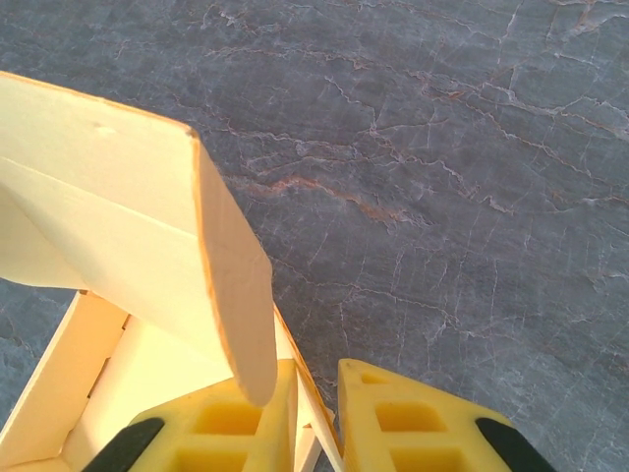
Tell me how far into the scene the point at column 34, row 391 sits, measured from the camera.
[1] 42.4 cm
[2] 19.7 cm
[2] 19.7 cm
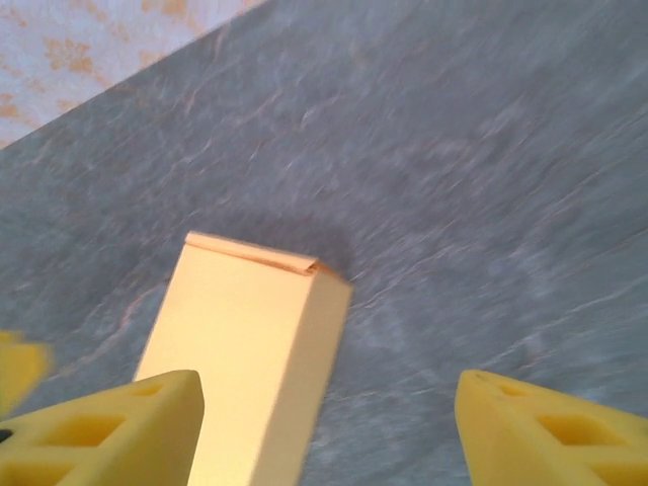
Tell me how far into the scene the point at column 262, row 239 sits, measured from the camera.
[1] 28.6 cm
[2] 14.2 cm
[1] 28.6 cm
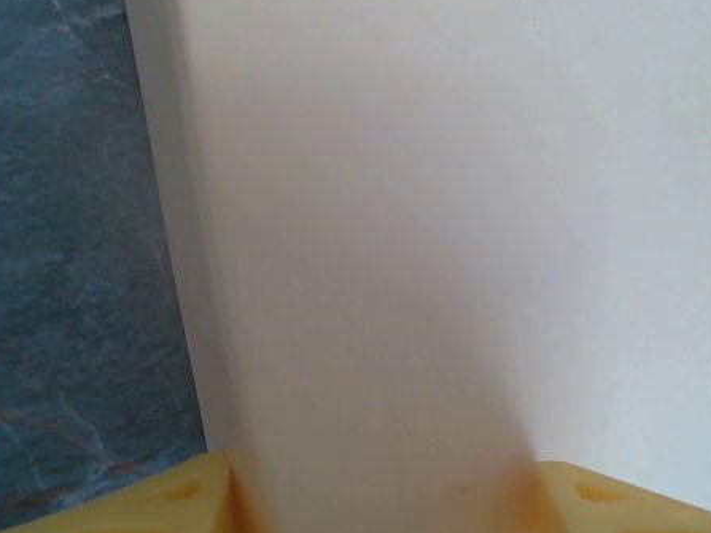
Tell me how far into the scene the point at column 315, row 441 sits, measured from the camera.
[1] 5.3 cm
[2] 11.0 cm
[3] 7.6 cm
[3] 7.6 cm
